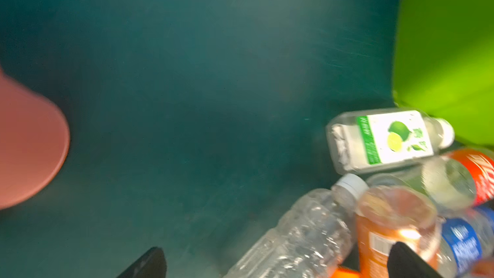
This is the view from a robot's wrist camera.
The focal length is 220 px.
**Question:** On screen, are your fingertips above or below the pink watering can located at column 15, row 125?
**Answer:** Below.

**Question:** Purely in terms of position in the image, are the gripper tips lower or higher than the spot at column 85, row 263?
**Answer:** Higher.

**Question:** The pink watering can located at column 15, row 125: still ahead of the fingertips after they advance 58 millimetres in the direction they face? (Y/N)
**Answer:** Y.

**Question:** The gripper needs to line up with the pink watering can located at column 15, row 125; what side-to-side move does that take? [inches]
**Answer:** 6.9 inches left.

